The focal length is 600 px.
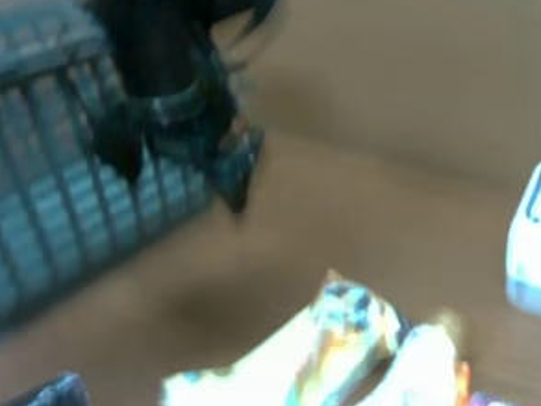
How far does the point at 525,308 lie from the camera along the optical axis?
54.2 centimetres

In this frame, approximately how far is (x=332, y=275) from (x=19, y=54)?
1.181ft

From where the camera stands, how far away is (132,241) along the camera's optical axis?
29.59 inches

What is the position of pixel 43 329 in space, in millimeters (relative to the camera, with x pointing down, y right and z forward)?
(130, -230, 677)

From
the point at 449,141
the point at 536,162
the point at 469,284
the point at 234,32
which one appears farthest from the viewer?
the point at 449,141

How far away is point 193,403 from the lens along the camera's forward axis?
0.491 meters

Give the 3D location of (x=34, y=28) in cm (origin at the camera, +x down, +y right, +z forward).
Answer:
(-21.2, -28.0, 78.1)

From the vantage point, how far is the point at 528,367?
1.588 ft

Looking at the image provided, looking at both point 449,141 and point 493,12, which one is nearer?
point 493,12

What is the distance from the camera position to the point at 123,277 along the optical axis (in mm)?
725

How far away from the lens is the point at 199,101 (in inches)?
17.71

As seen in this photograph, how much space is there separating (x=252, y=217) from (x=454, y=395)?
0.406 m

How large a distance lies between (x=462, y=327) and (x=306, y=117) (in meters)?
0.516

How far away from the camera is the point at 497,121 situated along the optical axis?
0.683 m

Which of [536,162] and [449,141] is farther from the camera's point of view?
[449,141]

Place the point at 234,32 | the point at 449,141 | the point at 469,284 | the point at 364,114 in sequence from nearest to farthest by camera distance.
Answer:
the point at 234,32
the point at 469,284
the point at 449,141
the point at 364,114

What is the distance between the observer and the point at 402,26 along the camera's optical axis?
0.715 metres

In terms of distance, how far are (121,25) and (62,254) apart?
34.9cm

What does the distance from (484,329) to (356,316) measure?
0.130 metres

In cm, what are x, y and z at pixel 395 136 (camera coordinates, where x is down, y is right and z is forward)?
(-9.3, 17.4, 81.9)

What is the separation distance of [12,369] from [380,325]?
369mm

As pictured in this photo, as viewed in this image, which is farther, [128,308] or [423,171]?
[423,171]

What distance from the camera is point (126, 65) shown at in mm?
432
